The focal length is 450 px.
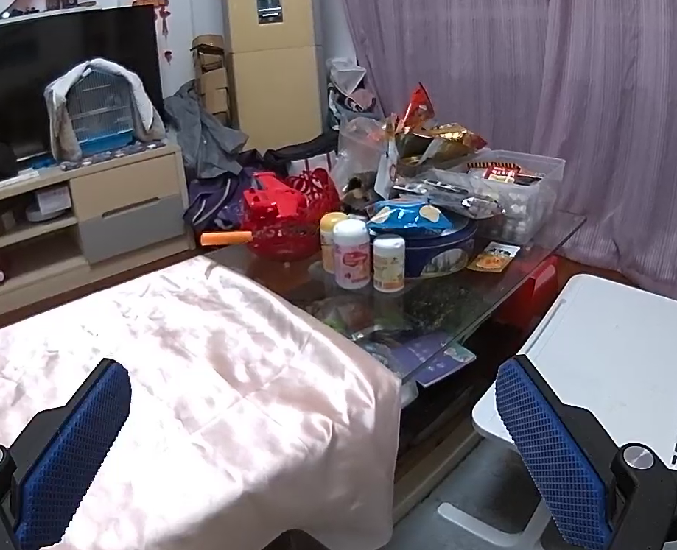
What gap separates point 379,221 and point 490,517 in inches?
23.05

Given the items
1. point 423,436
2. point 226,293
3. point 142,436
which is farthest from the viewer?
point 423,436

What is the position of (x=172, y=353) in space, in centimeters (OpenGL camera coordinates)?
(-23.0, -11.3, -59.7)

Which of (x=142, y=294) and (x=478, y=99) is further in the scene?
(x=478, y=99)

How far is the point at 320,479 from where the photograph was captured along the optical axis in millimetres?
469

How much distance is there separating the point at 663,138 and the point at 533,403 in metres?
1.687

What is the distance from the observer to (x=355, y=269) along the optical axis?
73.8 centimetres

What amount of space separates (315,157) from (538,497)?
173.7cm

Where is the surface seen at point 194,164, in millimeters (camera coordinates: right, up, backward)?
(-632, 483, -1885)

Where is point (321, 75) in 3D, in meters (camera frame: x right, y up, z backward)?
(-0.076, 0.997, -2.116)

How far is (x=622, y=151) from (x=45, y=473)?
5.972ft

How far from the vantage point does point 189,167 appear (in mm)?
1877

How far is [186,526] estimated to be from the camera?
0.358 m

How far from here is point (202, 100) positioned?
2.019m

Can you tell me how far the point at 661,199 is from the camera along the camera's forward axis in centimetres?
133.3

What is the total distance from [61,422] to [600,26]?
1828 mm

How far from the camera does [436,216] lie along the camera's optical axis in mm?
721

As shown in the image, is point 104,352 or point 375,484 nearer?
point 375,484

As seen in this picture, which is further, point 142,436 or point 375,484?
point 375,484

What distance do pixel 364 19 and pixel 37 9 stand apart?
1.683 meters

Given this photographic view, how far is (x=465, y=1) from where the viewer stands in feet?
5.443

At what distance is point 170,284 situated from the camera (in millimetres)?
780

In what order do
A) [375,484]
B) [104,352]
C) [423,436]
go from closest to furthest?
[375,484]
[104,352]
[423,436]
